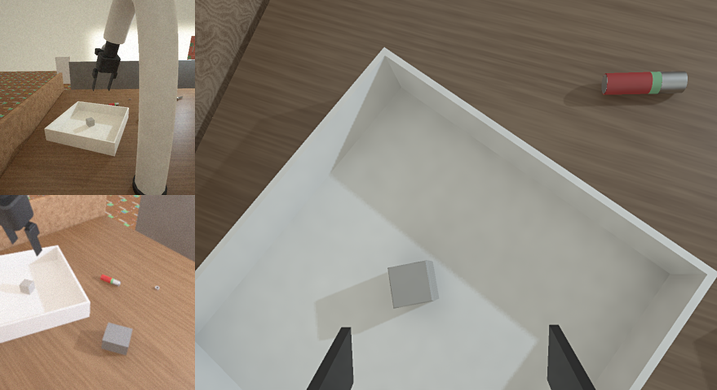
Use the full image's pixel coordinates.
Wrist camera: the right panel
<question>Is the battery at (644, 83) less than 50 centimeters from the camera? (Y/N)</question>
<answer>Y</answer>
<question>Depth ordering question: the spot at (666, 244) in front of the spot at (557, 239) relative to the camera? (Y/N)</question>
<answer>Y</answer>
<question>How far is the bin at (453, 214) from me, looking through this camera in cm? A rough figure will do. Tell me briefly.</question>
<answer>Depth: 33 centimeters.</answer>
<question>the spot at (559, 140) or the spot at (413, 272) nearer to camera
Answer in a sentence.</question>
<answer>The spot at (413, 272) is closer.</answer>
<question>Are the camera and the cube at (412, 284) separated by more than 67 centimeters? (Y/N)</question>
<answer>N</answer>
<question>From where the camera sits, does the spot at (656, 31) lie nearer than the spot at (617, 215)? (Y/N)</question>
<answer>N</answer>
